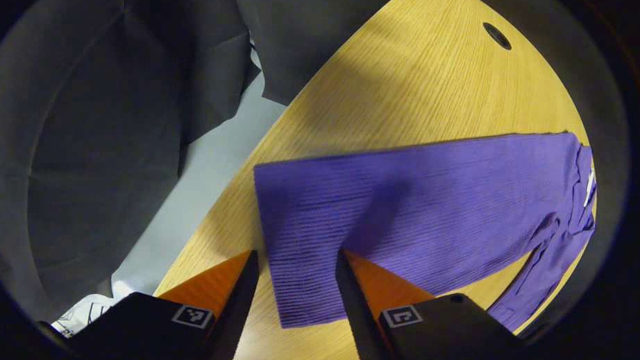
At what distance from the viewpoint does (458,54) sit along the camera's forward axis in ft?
0.419

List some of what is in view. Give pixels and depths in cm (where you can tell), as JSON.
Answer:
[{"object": "wooden worktop", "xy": [405, 87], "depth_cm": 12.5}, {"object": "purple garment", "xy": [405, 211], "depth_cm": 13.0}, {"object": "black cloth wall", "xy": [128, 87], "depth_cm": 24.6}, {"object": "sleeve", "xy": [544, 267]}]

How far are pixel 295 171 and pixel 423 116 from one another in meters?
0.091

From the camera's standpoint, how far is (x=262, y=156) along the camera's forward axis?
0.118 metres

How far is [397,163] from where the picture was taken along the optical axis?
127mm

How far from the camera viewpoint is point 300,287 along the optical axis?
0.403 ft

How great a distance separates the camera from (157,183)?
0.455 m

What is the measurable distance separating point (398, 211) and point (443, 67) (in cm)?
12.4

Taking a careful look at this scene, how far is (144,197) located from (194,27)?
0.479m

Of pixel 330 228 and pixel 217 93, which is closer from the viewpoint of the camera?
pixel 330 228

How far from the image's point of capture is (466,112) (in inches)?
5.09

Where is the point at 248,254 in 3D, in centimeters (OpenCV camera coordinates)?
(-4.0, 5.0, 11.7)

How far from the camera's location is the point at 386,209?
12.8 centimetres

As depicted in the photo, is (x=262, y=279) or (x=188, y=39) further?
(x=188, y=39)

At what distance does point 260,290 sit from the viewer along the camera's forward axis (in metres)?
0.123

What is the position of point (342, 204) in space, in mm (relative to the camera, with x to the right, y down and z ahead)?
(13, 16, 125)

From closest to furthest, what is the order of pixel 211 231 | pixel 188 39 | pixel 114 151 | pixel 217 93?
pixel 211 231 → pixel 114 151 → pixel 188 39 → pixel 217 93

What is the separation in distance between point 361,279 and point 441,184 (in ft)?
0.280
